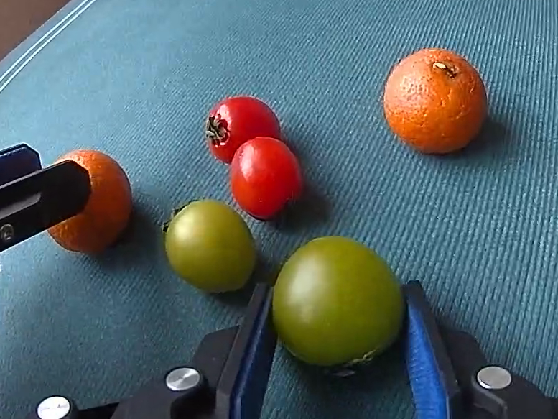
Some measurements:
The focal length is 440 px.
[request] Estimate depth: the larger green tomato at pixel (336, 305).
[reply] Maybe 101 mm.
[request] Planning a pinch grasp on the larger green tomato at pixel (336, 305): how wide is it?
[reply] 33 mm wide.
